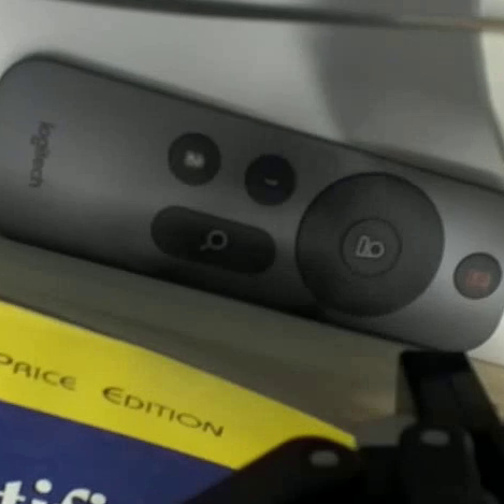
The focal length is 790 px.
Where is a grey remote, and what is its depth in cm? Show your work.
Position in the image: (141, 181)
Edges: (227, 294), (274, 125)
Size in the image = √((274 − 227)² + (294 − 125)²) = 175 px
Actual size ≈ 4.6 cm
Depth = focal length × actual size / size in the image = 790 × 4.6 / 175 = 20.8 cm
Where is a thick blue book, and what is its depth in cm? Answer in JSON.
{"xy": [31, 435], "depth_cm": 18.1}
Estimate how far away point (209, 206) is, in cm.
20.3
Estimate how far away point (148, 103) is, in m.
0.193
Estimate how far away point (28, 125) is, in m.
0.194
